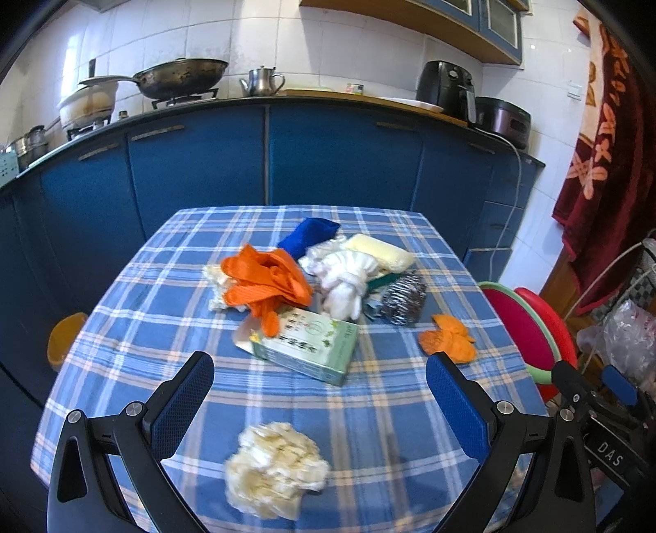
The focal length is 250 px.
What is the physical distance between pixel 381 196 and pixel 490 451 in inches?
30.36

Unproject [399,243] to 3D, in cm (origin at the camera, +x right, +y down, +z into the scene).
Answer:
(13.1, -6.3, 41.5)

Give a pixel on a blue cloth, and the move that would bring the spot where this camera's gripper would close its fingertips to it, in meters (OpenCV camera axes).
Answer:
(310,233), offset (-0.016, -0.096, 0.198)

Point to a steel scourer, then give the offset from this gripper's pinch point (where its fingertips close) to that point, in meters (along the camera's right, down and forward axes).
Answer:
(404,293), offset (0.085, -0.021, 0.124)

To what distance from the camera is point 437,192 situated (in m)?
0.781

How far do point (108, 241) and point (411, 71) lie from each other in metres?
1.465

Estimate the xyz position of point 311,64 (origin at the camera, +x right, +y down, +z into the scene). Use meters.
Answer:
(-0.047, -0.938, 0.801)

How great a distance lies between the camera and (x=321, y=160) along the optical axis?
628mm

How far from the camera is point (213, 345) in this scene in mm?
230

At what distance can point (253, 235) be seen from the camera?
40.6 cm

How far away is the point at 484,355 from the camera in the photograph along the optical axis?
0.235 metres

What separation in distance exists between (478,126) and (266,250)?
3.735ft

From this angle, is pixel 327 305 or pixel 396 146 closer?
pixel 327 305

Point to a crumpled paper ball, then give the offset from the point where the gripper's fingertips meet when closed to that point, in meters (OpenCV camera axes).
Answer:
(275, 468), offset (-0.027, 0.073, -0.016)

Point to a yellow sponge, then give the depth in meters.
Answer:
(381,250), 0.311 meters

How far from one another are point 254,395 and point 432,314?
220 mm

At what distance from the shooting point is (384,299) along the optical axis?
0.866 ft

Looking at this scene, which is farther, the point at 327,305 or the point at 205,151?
the point at 205,151

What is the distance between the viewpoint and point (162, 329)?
0.236 metres

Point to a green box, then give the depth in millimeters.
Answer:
(305, 347), 207 millimeters

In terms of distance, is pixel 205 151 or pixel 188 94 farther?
pixel 188 94

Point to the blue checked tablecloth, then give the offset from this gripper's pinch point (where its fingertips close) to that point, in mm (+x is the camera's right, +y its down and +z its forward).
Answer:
(381, 414), offset (49, 77, 56)

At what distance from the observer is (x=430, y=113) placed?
0.581 metres
